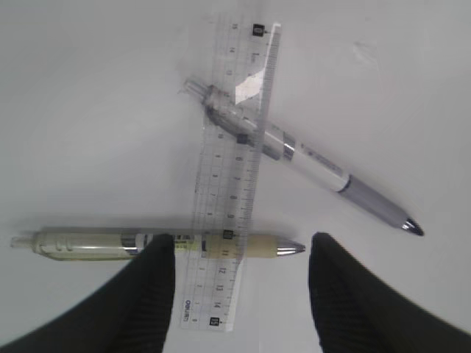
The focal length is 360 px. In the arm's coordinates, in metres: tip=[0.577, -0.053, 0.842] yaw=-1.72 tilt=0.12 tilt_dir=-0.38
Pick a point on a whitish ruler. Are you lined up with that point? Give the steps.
Whitish ruler: pixel (232, 177)
Going straight down, the gripper lands at: (237, 195)
Offset right in the image ≈ -0.002 m
Offset up in the image ≈ 0.009 m
Image right, in the arm's axes = (cos(yaw), sin(yaw)) = (cos(-1.72), sin(-1.72)) = (-0.149, -0.989)
Image up, in the arm's axes = (-sin(yaw), cos(yaw)) = (0.989, -0.149)
Move = offset right * image right + offset up * image up = -0.002 * (-0.149, -0.989) + 0.009 * (0.989, -0.149) = (0.009, 0.001) m
Target = tip + move = (0.577, -0.053) + (0.009, 0.001) = (0.586, -0.052) m
Distance to move = sqrt(0.009^2 + 0.001^2) = 0.009 m
Lined up (within 0.02 m)? 0.009 < 0.02, so yes
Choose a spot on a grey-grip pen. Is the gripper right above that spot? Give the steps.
Grey-grip pen: pixel (316, 165)
Going straight down, the gripper lands at: (237, 195)
Offset right in the image ≈ 0.039 m
Offset up in the image ≈ 0.016 m
Image right, in the arm's axes = (cos(yaw), sin(yaw)) = (cos(-1.72), sin(-1.72)) = (-0.149, -0.989)
Image up, in the arm's axes = (-sin(yaw), cos(yaw)) = (0.989, -0.149)
Move = offset right * image right + offset up * image up = 0.039 * (-0.149, -0.989) + 0.016 * (0.989, -0.149) = (0.010, -0.041) m
Target = tip + move = (0.577, -0.053) + (0.010, -0.041) = (0.587, -0.094) m
Distance to move = sqrt(0.010^2 + (-0.041)^2) = 0.042 m
Lined up (within 0.02 m)? 0.042 >= 0.02, so no
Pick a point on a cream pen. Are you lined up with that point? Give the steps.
Cream pen: pixel (89, 241)
Going straight down, the gripper lands at: (237, 195)
Offset right in the image ≈ -0.074 m
Offset up in the image ≈ -0.022 m
Image right, in the arm's axes = (cos(yaw), sin(yaw)) = (cos(-1.72), sin(-1.72)) = (-0.149, -0.989)
Image up, in the arm's axes = (-sin(yaw), cos(yaw)) = (0.989, -0.149)
Move = offset right * image right + offset up * image up = -0.074 * (-0.149, -0.989) + (-0.022) * (0.989, -0.149) = (-0.011, 0.076) m
Target = tip + move = (0.577, -0.053) + (-0.011, 0.076) = (0.566, 0.023) m
Distance to move = sqrt((-0.011)^2 + 0.076^2) = 0.077 m
Lined up (within 0.02 m)? 0.077 >= 0.02, so no
